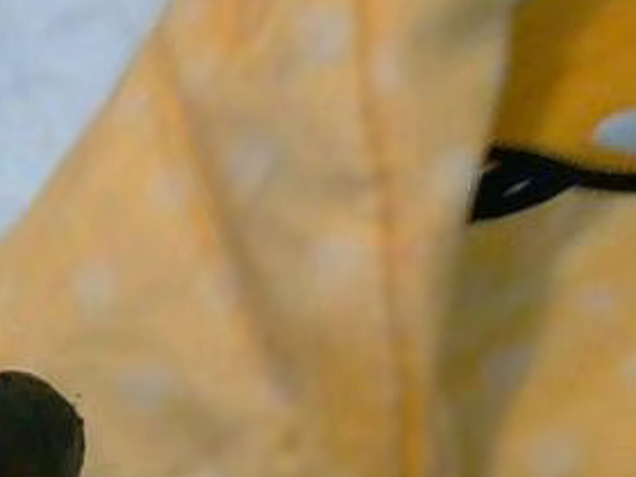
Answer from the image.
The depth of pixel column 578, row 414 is 20 centimeters.
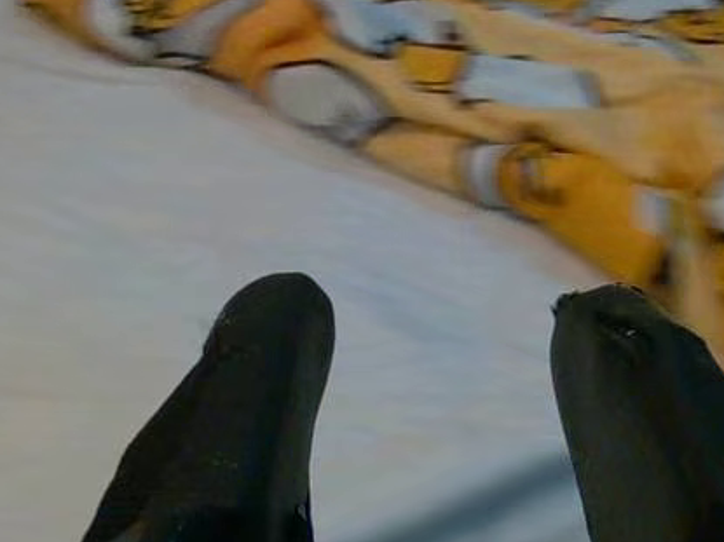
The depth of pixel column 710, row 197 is 40 centimeters.
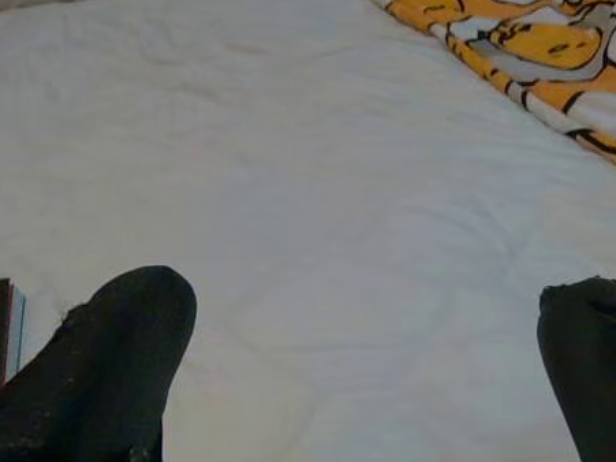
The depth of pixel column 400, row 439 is 30 centimeters.
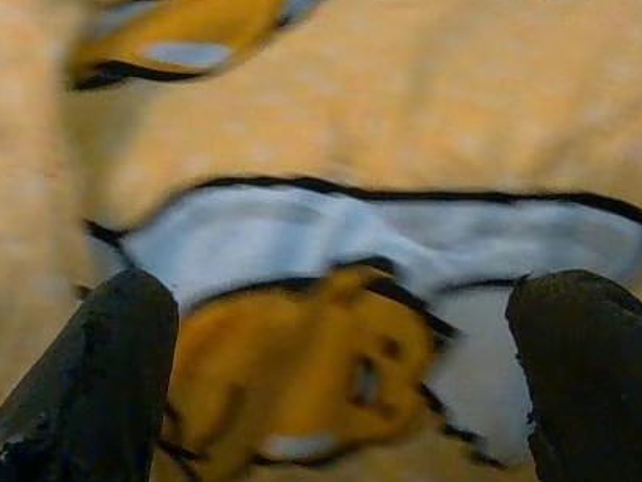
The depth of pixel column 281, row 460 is 33 centimeters.
